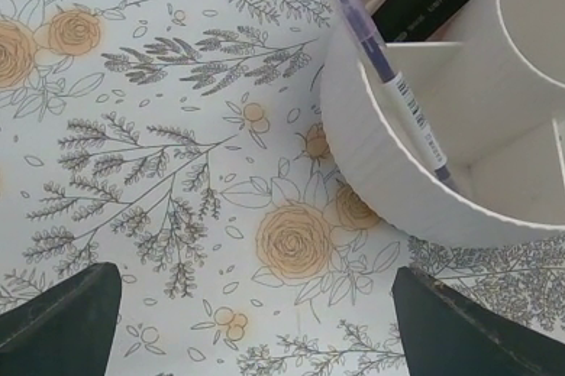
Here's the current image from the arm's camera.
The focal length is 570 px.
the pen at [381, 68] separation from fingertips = 103mm
